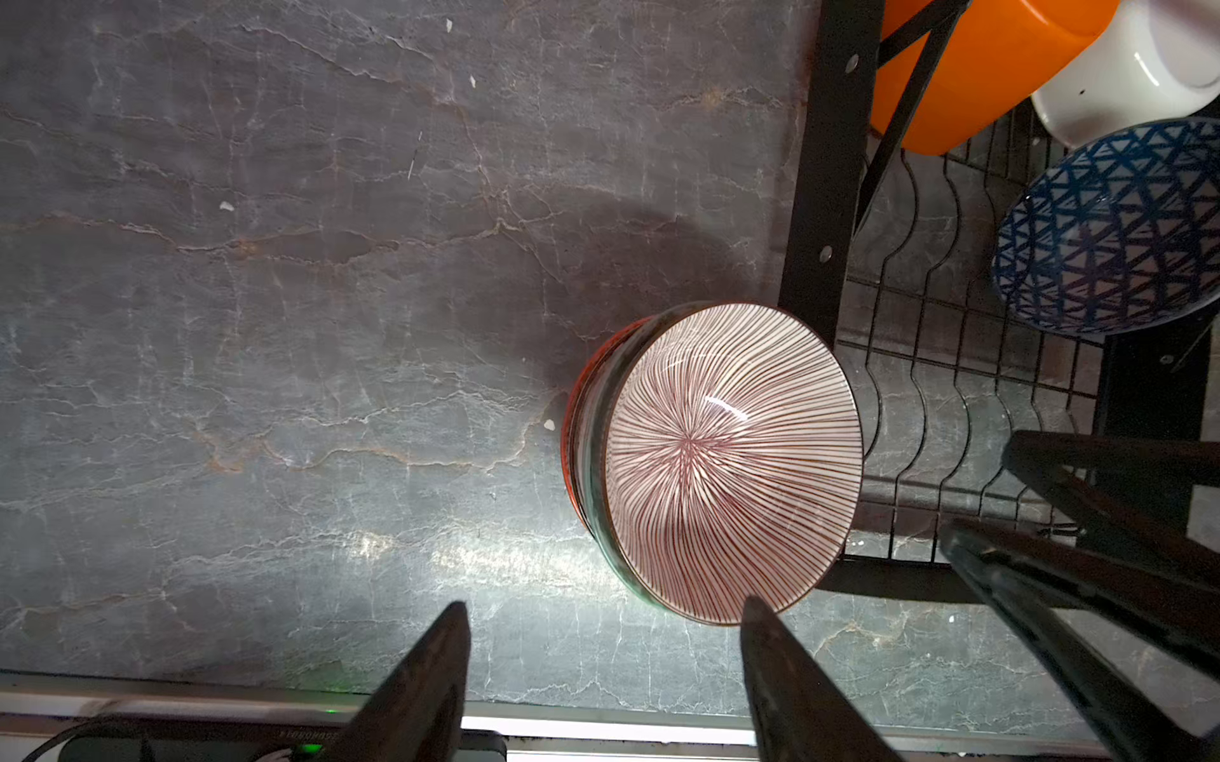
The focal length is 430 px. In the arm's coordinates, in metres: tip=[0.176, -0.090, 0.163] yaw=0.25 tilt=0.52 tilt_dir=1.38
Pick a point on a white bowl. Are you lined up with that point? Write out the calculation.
White bowl: pixel (1112, 77)
Where the gripper would land: (541, 472)
Gap right in the image ~ 0.334 m
Gap up in the image ~ 0.219 m
Image right, in the arm's axes = (cos(yaw), sin(yaw)) = (cos(0.25), sin(0.25)) = (0.969, 0.247)
Image up, in the arm's axes = (-sin(yaw), cos(yaw)) = (-0.247, 0.969)
Move = gap right * image right + gap up * image up = 0.334 * (0.969, 0.247) + 0.219 * (-0.247, 0.969) = (0.270, 0.295) m
Target = tip + move = (0.176, -0.090) + (0.270, 0.295) = (0.446, 0.205) m
Distance to move = sqrt(0.270**2 + 0.295**2) = 0.400 m
Lined up (within 0.02 m)? 0.400 >= 0.02, so no
